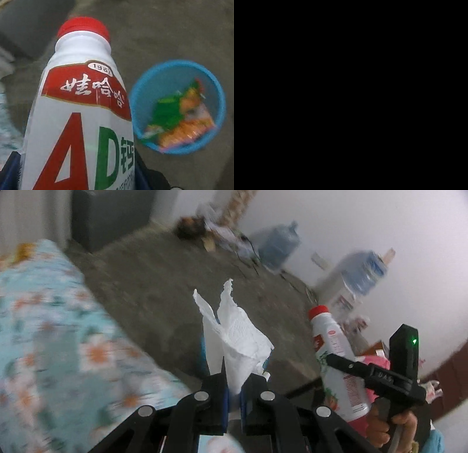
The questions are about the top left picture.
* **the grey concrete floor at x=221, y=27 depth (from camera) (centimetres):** 76.0
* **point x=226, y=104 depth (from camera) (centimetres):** 61.4
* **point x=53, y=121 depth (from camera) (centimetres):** 8.8
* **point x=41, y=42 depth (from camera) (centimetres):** 117.9
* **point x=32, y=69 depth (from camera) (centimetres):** 117.2
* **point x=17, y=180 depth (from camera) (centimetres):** 8.4
